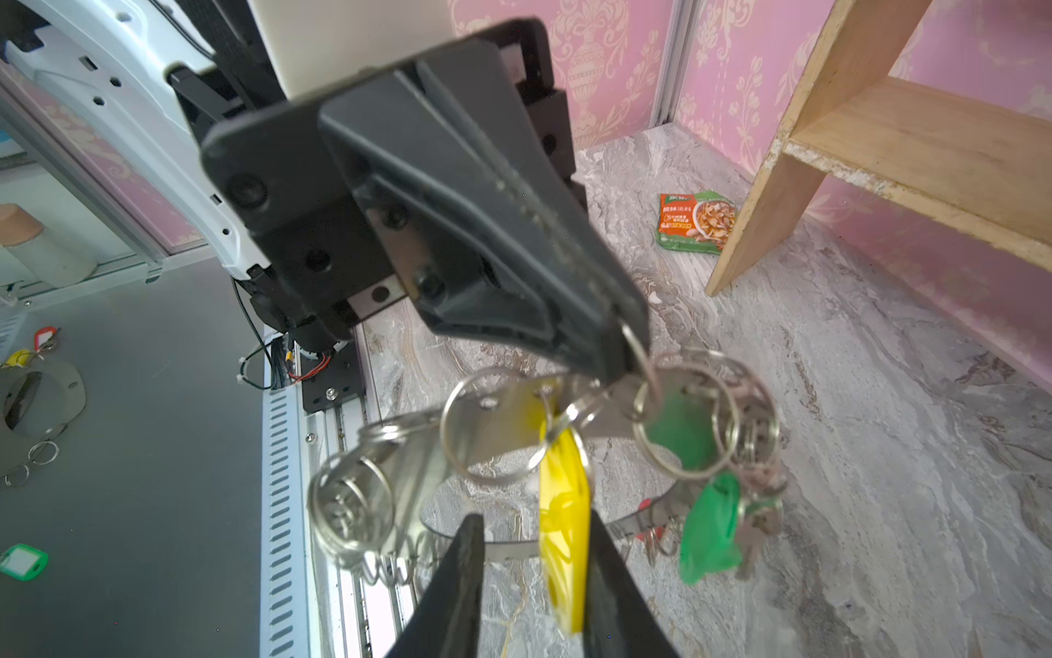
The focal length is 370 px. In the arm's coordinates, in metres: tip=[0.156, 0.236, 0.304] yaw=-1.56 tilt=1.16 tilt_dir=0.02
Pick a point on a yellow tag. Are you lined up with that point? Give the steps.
Yellow tag: at (564, 478)
Going straight down, the gripper lands at: (538, 613)
Offset right in the picture ≈ 0.010 m
Offset up in the picture ≈ 0.006 m
Picture right, in the arm's axes = (cos(yaw), sin(yaw)) = (cos(-1.56), sin(-1.56)) = (0.011, -1.000)
Picture up, in the arm's axes = (-sin(yaw), cos(yaw)) = (1.000, 0.011)
Move = offset right * picture right + offset up * picture up = 0.010 * (0.011, -1.000) + 0.006 * (1.000, 0.011) = (0.006, -0.010) m
New position = tip + move = (0.156, 0.236) + (0.006, -0.010) = (0.162, 0.226) m
Distance to move = sqrt(0.006^2 + (-0.010)^2) = 0.012 m
Lined up (within 0.02 m)? 0.012 < 0.02, so yes
